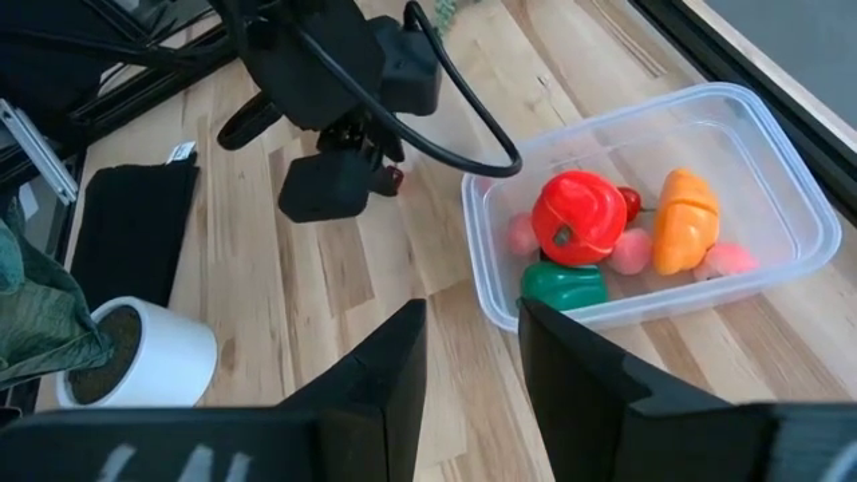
TCP to the white pot @ (168, 375) along tool axis: 19.9 centimeters
approach-axis distance from fingertips to the red tomato @ (579, 209): 15.7 centimeters
L/R of the white pot @ (168, 375) w.r.t. gripper: left
the red tomato @ (579, 209) left-right relation to gripper: right
